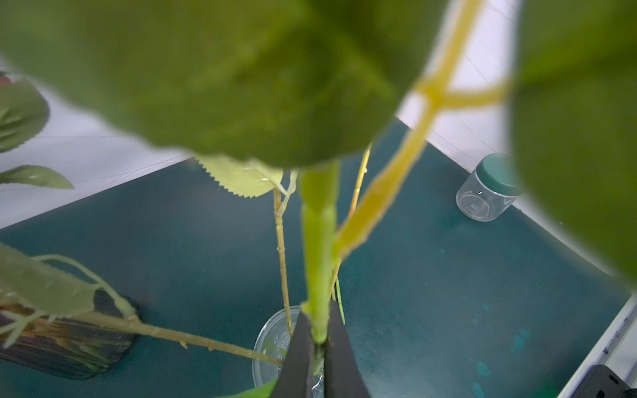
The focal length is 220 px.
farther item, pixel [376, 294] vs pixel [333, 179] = Pixel [376, 294]
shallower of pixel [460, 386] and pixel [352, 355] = Pixel [352, 355]
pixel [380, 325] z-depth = 14.3 in
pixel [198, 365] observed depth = 13.1 in
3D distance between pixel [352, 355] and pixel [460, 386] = 15.2 in
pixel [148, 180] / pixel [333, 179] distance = 24.9 in
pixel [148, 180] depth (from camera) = 21.4 in
